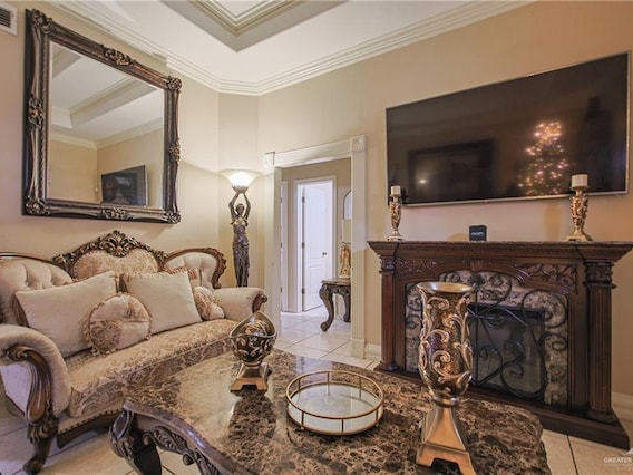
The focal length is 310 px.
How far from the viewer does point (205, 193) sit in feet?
11.7

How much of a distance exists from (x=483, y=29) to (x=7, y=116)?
11.9ft

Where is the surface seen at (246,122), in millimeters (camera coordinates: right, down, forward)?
(-854, -1403, 3805)

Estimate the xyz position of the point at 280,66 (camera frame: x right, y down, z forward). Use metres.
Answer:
(-0.40, -1.86, 3.40)

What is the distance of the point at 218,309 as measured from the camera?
2656 millimetres

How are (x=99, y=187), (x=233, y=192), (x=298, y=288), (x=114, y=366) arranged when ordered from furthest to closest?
(x=298, y=288), (x=233, y=192), (x=99, y=187), (x=114, y=366)

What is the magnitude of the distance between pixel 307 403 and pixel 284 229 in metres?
3.93

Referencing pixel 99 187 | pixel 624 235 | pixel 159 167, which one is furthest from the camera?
pixel 159 167

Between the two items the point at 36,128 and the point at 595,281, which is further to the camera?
the point at 36,128

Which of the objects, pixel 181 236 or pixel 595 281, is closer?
pixel 595 281

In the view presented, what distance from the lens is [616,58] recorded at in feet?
6.78

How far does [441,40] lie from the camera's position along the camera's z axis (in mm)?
2740

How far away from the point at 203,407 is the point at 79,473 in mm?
966

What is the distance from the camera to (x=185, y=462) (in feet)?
3.48

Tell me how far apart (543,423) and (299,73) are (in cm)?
368

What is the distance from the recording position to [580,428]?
1840mm

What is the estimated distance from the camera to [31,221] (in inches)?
88.4

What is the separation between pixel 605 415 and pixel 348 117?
294cm

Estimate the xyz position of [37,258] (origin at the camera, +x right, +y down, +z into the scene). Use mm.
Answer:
(-1947, 144, 2148)

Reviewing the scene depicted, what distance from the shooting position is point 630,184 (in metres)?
2.07

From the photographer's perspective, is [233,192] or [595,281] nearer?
[595,281]

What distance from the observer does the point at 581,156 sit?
7.09 feet

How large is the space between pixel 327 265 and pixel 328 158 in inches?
104
